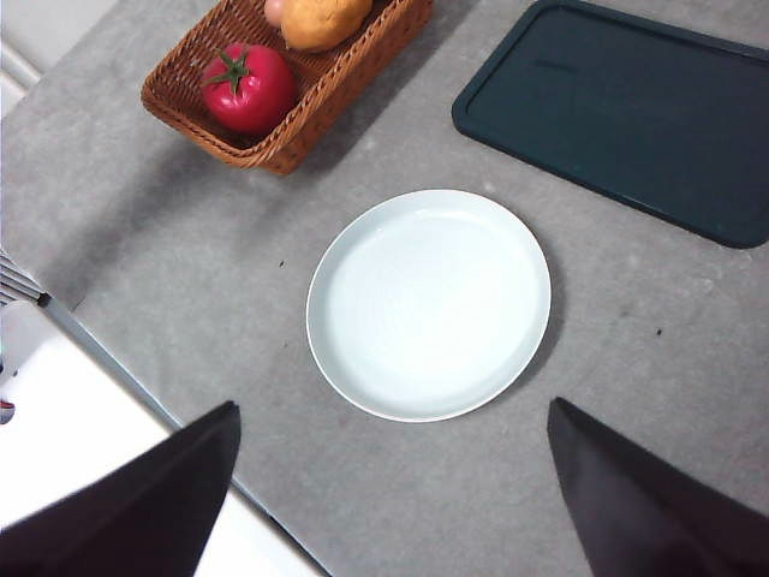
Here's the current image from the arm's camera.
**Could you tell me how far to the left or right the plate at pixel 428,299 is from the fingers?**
right by 2.6 cm

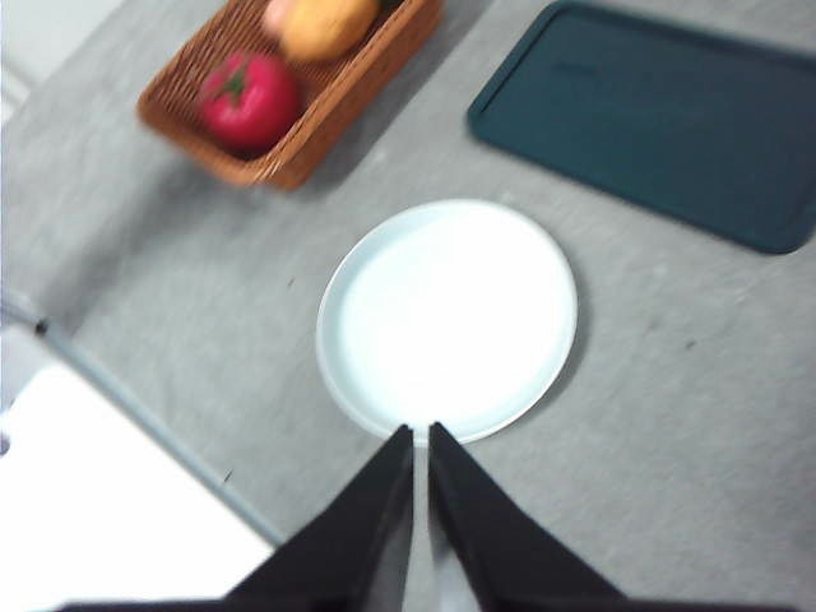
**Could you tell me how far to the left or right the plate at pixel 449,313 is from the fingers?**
right by 2.2 cm

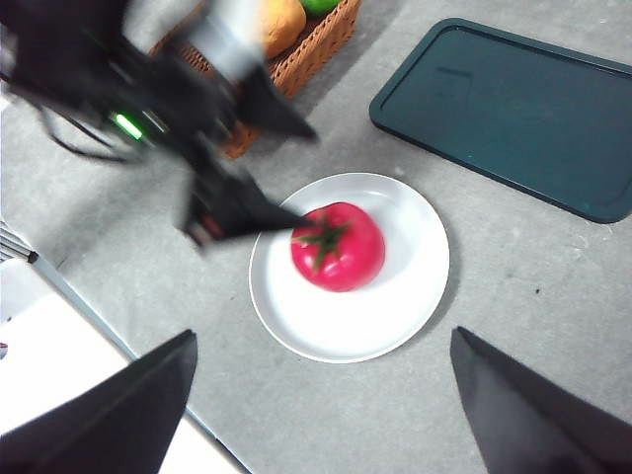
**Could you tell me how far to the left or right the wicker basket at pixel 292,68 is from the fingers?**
left by 3.2 cm

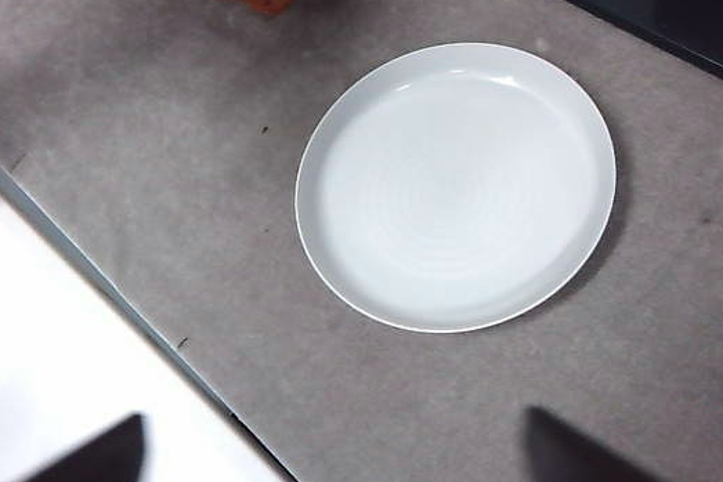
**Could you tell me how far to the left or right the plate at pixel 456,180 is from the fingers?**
right by 7.4 cm

